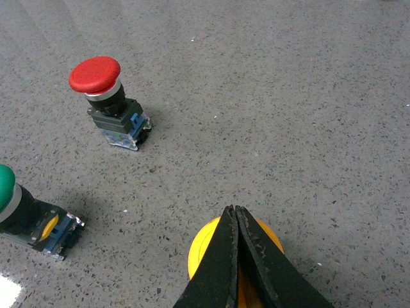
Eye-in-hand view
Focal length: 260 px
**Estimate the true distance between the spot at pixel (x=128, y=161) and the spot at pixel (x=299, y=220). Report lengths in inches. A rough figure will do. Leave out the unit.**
6

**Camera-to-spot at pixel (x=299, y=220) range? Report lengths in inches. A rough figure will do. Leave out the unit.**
7

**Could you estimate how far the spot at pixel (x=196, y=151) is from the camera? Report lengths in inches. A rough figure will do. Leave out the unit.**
9

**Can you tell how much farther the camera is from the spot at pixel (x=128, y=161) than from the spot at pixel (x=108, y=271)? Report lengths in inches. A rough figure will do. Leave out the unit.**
2

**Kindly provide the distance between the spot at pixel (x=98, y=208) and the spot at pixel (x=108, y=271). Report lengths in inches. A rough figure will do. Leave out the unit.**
2

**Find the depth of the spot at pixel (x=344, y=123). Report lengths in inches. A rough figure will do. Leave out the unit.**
9

